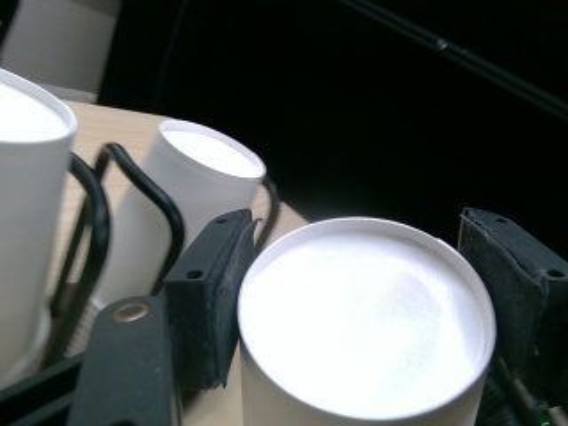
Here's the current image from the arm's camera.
Give me the depth of point (78, 295).
It's roughly 0.14 m from the lens.
Give me the range from the camera to point (318, 210).
Its depth is about 1.24 m.
Report the depth value at point (68, 82).
Estimated at 1.64 m.
